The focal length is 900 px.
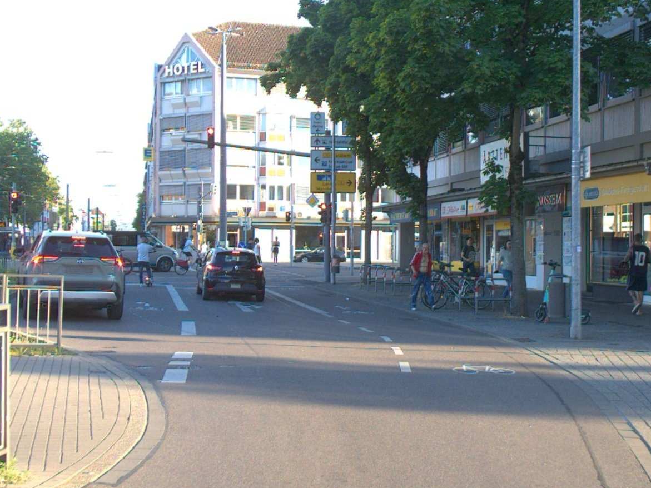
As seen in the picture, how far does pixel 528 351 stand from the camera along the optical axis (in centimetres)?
1319

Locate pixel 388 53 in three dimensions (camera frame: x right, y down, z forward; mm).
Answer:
(1246, -3610, 17786)

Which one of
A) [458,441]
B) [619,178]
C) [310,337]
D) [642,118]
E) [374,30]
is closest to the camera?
[458,441]

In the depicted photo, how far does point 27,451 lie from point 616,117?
20860 mm

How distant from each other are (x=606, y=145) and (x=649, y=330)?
8933mm

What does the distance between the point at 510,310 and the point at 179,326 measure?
8753 mm

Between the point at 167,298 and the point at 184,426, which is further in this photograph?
the point at 167,298

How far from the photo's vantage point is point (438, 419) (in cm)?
768

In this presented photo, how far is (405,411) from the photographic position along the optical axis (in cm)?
812

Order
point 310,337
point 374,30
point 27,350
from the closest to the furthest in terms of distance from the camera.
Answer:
point 27,350, point 310,337, point 374,30

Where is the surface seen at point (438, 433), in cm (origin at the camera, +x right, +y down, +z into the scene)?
(90, 143, 712)

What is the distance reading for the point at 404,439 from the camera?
699 cm

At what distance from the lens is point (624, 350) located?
13.3 metres

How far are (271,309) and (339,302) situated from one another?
406 centimetres

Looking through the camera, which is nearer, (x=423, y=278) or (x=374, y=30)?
(x=374, y=30)

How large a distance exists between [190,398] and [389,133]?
1823 centimetres

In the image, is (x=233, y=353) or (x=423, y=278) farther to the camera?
(x=423, y=278)

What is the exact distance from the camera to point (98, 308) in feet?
57.2

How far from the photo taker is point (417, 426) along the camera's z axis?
295 inches

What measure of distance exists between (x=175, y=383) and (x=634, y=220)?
1682cm

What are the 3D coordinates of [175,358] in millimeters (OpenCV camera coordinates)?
(-1893, 1370, 11350)

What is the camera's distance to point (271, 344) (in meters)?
13.7

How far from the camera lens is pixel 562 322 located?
1835 cm
